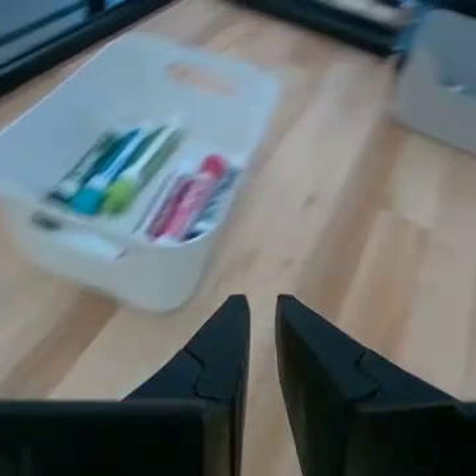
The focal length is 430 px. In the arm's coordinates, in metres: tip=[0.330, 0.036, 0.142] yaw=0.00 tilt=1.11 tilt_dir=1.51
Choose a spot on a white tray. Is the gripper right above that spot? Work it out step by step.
White tray: at (130, 198)
Going straight down, the gripper lands: below the picture
Error right in the picture ~ -0.069 m
Error up in the picture ~ 0.187 m
Picture right, in the arm's axes = (cos(yaw), sin(yaw)) = (cos(0.00), sin(0.00)) = (1.000, 0.000)
Picture up, in the arm's axes = (-sin(yaw), cos(yaw)) = (0.000, 1.000)
Move = error right * picture right + error up * picture up = -0.069 * (1.000, 0.000) + 0.187 * (0.000, 1.000) = (-0.069, 0.187) m
New position = tip + move = (0.330, 0.036) + (-0.069, 0.187) = (0.261, 0.223) m
Length of the move = sqrt((-0.069)**2 + 0.187**2) = 0.199 m
Lined up (within 0.02 m)? 0.199 >= 0.02, so no
